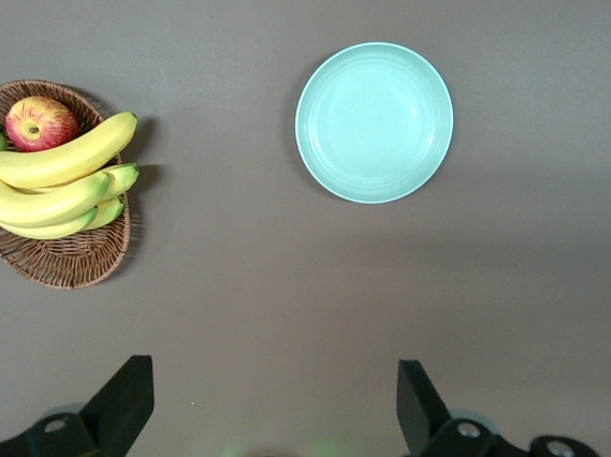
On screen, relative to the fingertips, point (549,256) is higher.
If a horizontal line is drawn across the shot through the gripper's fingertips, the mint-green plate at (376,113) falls above it.
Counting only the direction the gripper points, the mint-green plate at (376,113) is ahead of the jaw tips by 39.1 centimetres.
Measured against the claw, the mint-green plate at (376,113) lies right.
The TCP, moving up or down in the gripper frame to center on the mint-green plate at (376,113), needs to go 17.4 centimetres up.
